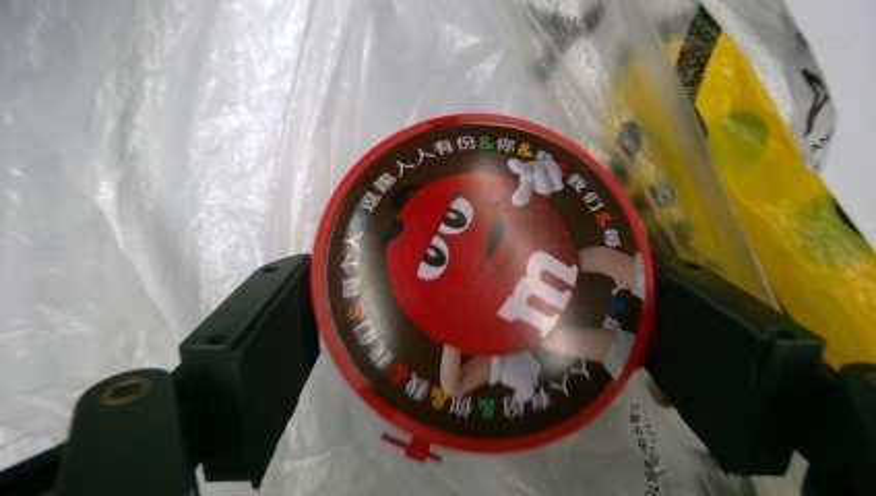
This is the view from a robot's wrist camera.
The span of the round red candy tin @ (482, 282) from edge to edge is 5.5 cm.
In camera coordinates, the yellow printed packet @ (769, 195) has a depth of 8.9 cm.
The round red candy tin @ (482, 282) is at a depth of 6.9 cm.
